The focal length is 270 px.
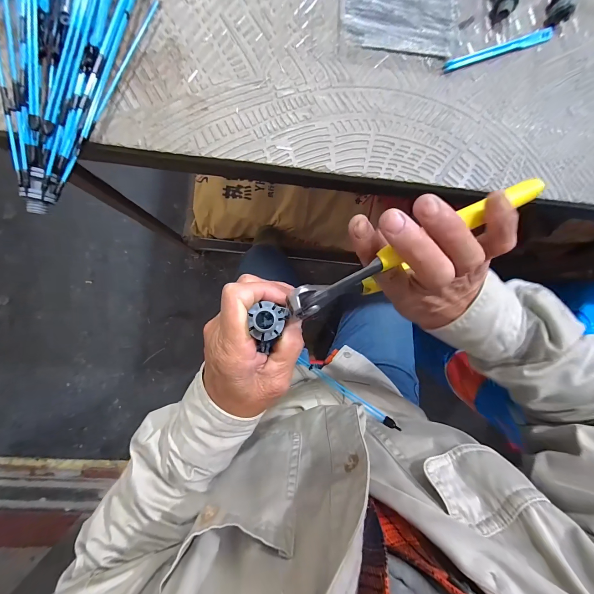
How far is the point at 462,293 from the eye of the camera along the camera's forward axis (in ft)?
0.66

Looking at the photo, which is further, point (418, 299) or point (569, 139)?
point (569, 139)

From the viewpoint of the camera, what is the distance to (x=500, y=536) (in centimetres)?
16.7

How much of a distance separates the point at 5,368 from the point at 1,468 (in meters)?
0.32

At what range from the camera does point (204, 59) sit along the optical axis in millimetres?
280

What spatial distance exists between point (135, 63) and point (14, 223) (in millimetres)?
1038

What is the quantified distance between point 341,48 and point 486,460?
40.7cm

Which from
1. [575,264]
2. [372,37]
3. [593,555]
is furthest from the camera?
[575,264]

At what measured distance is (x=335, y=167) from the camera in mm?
290

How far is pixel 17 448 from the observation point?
93.1cm

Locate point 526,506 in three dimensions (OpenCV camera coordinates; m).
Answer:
(0.142, 0.129, 0.168)

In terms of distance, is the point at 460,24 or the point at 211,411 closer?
the point at 211,411

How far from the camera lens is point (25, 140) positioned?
225 mm

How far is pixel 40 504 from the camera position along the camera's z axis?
3.055 feet

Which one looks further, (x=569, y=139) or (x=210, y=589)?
(x=569, y=139)

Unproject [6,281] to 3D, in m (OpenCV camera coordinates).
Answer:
(-0.995, -0.052, 0.934)

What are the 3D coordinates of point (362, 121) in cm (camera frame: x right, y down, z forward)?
(7.0, -18.9, 29.4)

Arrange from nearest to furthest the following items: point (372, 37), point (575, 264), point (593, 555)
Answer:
point (593, 555), point (372, 37), point (575, 264)

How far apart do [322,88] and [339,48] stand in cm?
4.8

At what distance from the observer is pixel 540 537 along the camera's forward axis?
0.518 feet

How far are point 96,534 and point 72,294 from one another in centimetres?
101.7

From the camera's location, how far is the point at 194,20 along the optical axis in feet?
0.92

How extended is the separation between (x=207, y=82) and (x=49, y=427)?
3.971 ft
